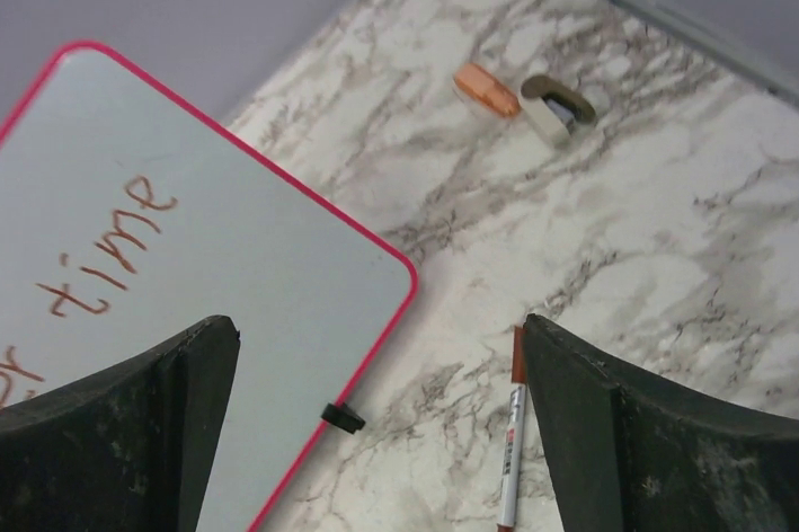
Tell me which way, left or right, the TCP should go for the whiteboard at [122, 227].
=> left
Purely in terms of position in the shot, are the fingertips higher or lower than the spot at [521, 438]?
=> Higher.
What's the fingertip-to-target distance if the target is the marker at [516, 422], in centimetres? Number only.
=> 22.6
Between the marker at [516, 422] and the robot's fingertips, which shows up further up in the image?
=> The robot's fingertips.
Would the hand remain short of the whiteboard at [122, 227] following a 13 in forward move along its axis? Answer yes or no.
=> No.
